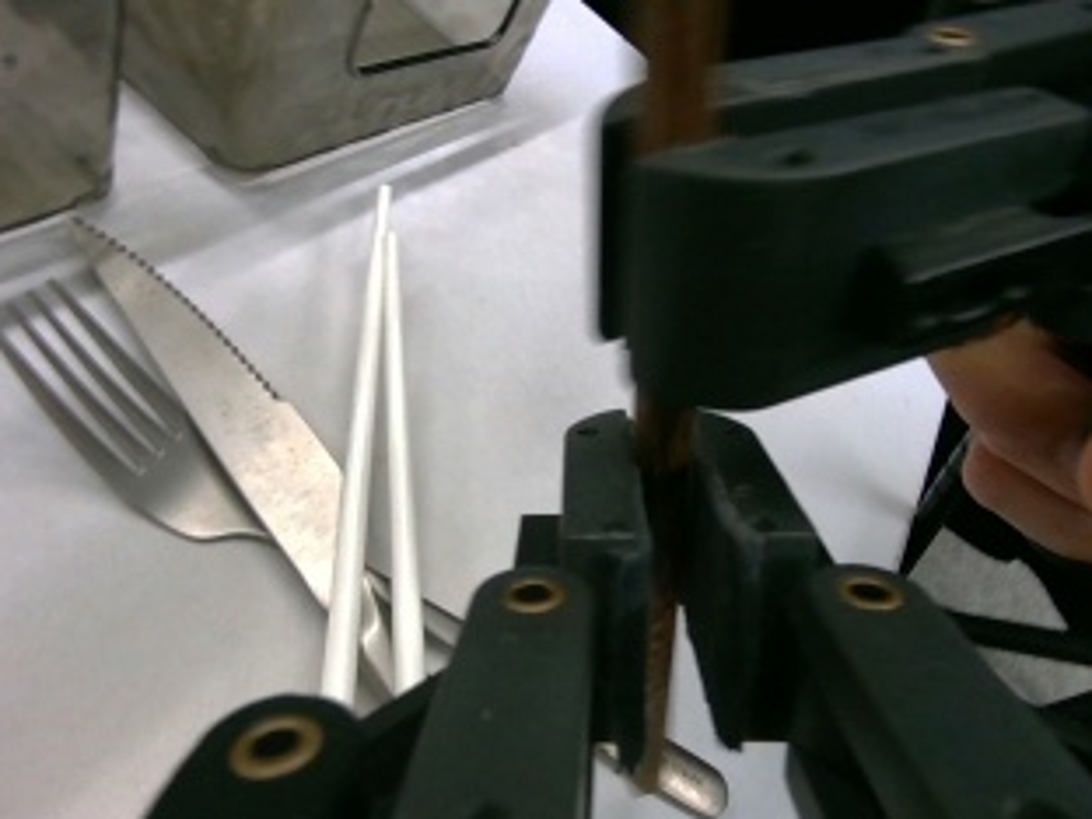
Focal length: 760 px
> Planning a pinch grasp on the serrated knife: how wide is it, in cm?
The serrated knife measures 1.7 cm across.
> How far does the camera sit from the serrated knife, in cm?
The distance from the camera to the serrated knife is 17.5 cm.
